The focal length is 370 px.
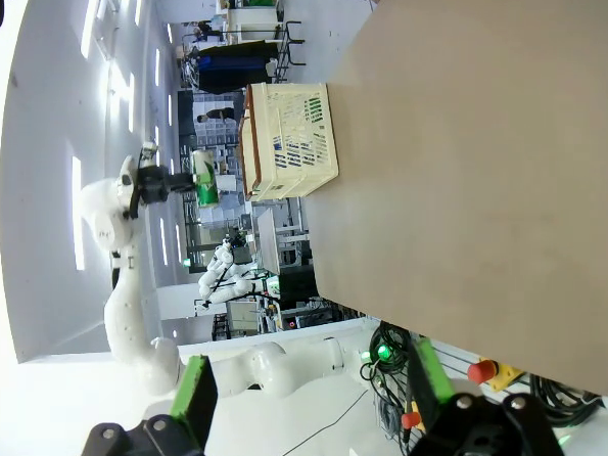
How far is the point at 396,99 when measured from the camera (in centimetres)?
58.7

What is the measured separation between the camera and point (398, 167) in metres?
0.618

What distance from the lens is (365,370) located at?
1.016 m

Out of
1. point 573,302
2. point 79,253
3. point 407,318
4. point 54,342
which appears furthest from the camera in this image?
point 79,253

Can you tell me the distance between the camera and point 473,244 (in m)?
0.446

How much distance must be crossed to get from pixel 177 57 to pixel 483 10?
21.038ft

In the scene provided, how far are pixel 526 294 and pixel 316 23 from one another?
12.036 feet

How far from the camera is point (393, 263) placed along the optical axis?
2.233 feet

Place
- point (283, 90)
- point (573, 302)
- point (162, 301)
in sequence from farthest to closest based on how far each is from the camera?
1. point (162, 301)
2. point (283, 90)
3. point (573, 302)

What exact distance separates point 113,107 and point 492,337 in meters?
4.555

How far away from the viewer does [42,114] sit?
2.264 metres

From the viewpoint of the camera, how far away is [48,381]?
1571mm

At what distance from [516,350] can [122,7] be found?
565.0 centimetres

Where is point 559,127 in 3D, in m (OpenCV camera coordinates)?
(0.243, -0.097, 0.285)

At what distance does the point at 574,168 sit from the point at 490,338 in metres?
0.246

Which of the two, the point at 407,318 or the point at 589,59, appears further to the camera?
the point at 407,318

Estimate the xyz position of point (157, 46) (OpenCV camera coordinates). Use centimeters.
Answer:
(-247.4, -306.8, 541.3)

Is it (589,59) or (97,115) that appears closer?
(589,59)

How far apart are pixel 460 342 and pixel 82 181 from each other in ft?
11.373

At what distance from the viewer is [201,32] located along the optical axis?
219.78 inches

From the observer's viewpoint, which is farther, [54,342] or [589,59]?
[54,342]

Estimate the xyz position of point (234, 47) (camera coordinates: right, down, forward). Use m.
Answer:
(-0.742, -1.917, 3.574)

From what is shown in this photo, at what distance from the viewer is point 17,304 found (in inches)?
69.65
